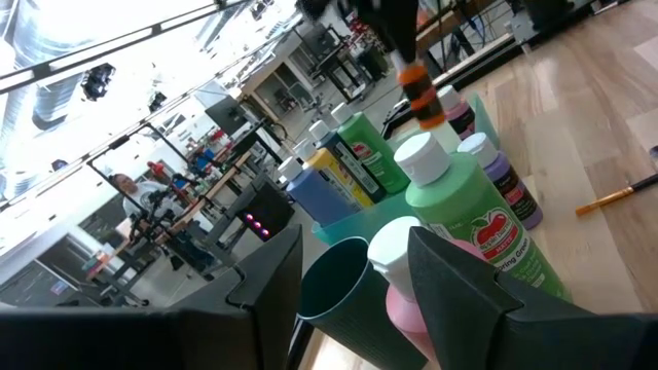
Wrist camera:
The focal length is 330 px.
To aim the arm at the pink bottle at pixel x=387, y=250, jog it 1.2 centimeters right and 1.3 centimeters down.
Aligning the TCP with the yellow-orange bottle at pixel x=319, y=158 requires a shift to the left.
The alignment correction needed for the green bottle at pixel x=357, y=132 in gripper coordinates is 2.7 centimeters right and 3.5 centimeters down.
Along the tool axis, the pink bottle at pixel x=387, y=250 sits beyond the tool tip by 1.9 centimeters.
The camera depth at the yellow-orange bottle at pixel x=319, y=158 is 47.9 centimeters.
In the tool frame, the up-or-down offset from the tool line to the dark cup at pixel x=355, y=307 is 10.3 centimeters down.
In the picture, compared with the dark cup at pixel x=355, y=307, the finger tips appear higher.
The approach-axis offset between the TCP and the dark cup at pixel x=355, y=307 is 9.4 centimeters.
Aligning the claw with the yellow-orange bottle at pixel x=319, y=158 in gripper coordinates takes 2.9 centimeters left and 6.8 centimeters down.
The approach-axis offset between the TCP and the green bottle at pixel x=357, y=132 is 40.1 centimeters.
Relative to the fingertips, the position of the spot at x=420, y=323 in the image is lower.
